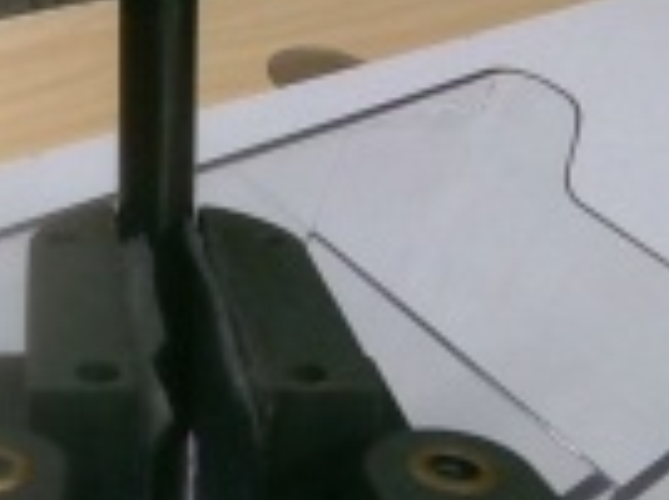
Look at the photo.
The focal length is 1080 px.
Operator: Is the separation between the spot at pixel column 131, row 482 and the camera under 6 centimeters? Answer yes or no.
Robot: no
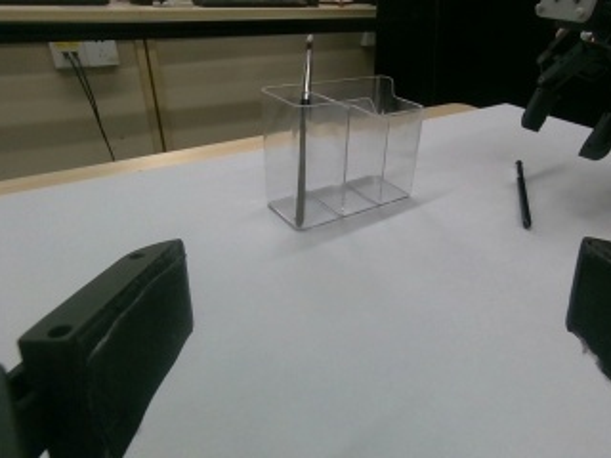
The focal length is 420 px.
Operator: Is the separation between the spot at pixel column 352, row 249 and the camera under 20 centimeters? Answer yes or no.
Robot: no
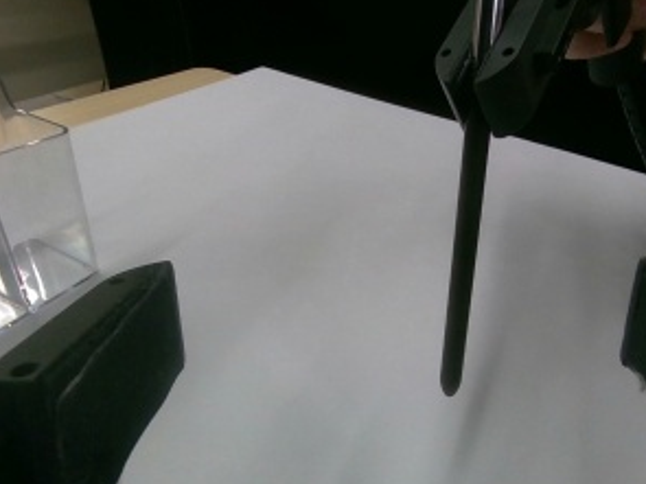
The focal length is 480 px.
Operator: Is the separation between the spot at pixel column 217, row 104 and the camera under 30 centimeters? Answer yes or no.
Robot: no
